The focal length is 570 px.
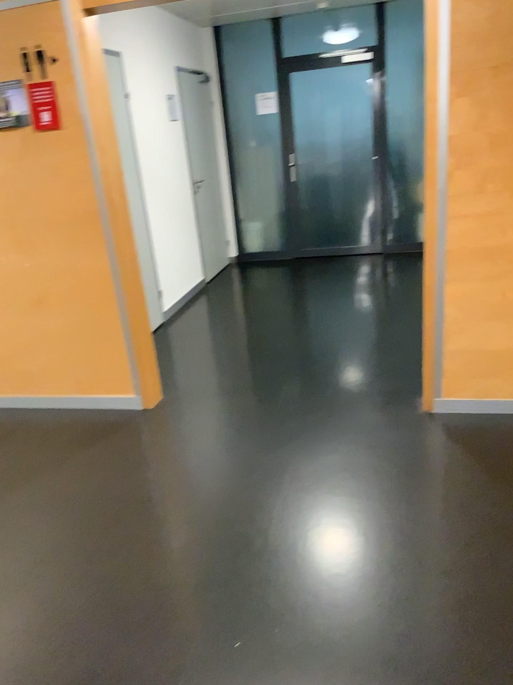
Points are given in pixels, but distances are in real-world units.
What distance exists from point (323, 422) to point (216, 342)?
1.44 m

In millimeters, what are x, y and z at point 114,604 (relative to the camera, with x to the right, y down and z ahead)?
(-457, 877, 1851)

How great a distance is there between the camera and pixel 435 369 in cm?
279

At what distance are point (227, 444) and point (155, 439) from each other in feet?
1.30

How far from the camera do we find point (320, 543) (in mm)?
2033

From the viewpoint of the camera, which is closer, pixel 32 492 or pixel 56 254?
pixel 32 492

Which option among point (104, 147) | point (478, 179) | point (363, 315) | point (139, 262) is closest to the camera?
point (478, 179)

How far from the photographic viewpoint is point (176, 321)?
4590mm

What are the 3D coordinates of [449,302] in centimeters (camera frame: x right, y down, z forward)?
(90, -15, 266)

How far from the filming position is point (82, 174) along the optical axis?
2.86m

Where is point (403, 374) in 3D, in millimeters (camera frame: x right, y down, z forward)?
(859, 230, 3299)

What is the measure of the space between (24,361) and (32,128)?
1325 mm

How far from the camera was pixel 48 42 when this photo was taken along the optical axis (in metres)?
2.69

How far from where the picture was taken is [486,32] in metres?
2.28

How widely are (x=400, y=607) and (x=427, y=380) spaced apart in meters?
1.31

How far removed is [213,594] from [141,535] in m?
0.44

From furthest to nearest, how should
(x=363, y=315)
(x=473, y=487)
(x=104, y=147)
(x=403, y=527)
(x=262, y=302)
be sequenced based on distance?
(x=262, y=302) > (x=363, y=315) > (x=104, y=147) > (x=473, y=487) > (x=403, y=527)

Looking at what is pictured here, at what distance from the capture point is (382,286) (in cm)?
499

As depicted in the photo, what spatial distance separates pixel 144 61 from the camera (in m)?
4.34

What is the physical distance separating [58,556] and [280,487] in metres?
0.89

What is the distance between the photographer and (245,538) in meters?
2.10

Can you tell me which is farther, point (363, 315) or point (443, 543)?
point (363, 315)

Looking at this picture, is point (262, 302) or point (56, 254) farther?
point (262, 302)
